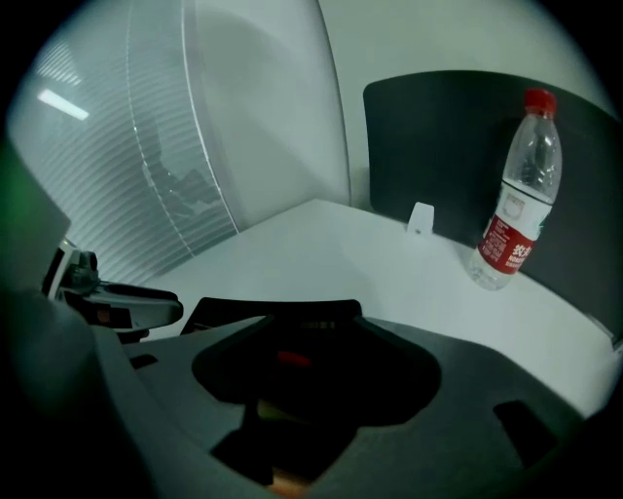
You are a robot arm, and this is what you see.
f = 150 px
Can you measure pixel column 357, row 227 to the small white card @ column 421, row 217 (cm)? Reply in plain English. They're about 12.1cm apart.
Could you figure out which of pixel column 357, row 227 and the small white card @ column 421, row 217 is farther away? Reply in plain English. The farther one is pixel column 357, row 227.
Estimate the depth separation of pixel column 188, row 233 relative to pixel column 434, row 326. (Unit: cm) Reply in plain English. by 21.5cm
